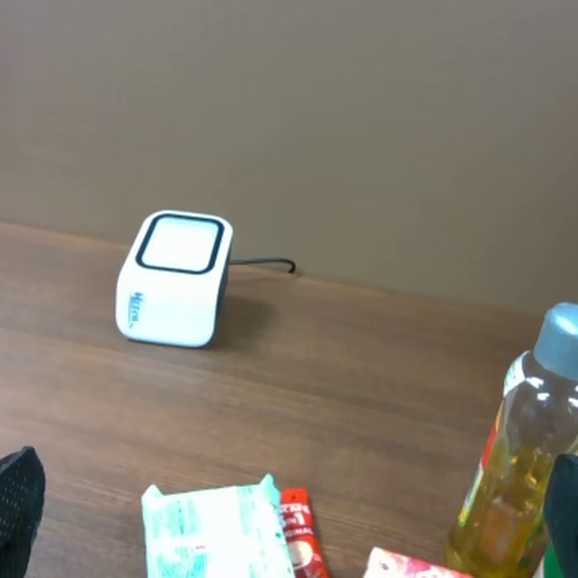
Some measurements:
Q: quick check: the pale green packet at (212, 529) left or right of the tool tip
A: Left.
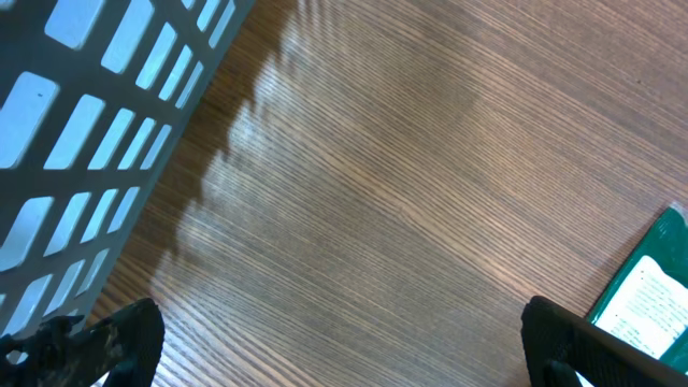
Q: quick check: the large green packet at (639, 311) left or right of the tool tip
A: Right.
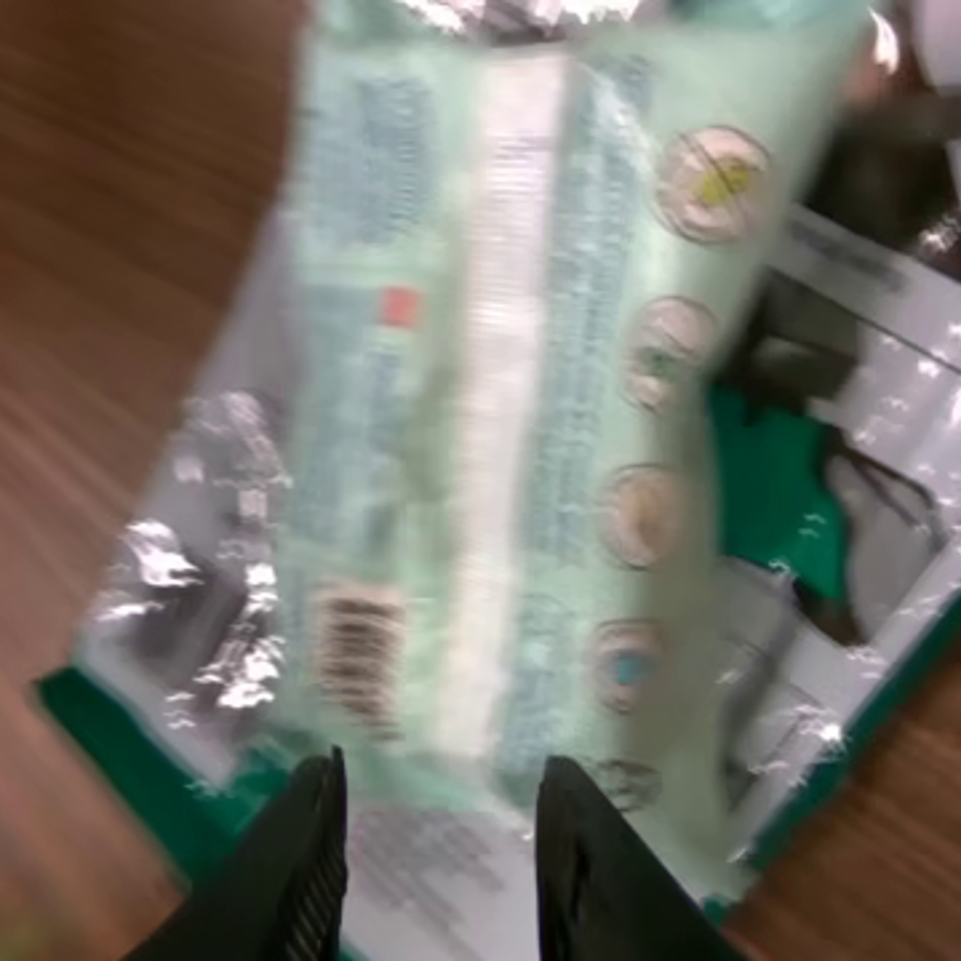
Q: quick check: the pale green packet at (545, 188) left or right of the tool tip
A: Right.
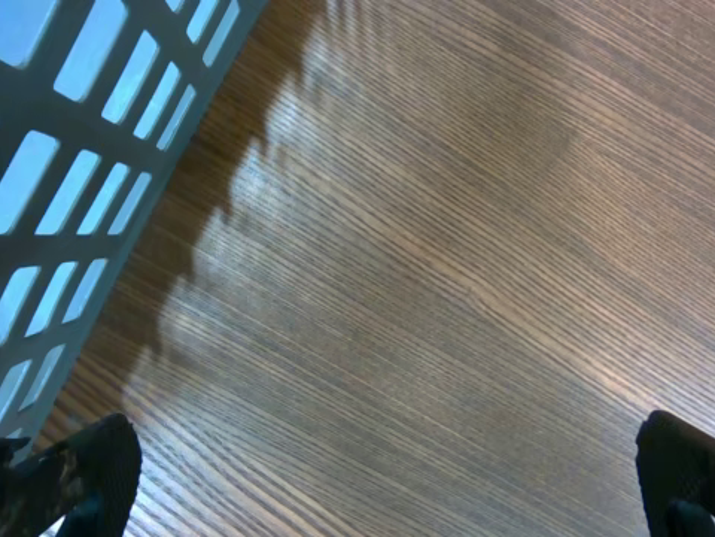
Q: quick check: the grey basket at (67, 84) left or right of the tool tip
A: Left.
